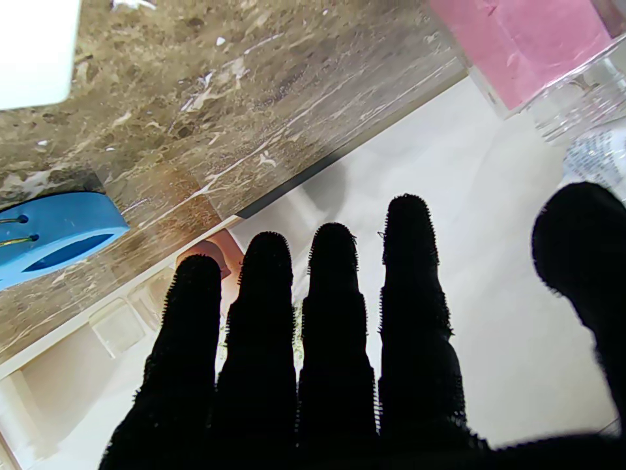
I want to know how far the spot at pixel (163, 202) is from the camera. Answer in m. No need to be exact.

0.31

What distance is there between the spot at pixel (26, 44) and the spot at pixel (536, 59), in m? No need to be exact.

0.21

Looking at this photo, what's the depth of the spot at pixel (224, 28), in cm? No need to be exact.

16

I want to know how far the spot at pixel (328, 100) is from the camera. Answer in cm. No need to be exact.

32

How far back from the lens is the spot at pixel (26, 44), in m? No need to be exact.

0.09

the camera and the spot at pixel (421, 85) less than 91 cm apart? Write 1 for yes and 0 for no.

1

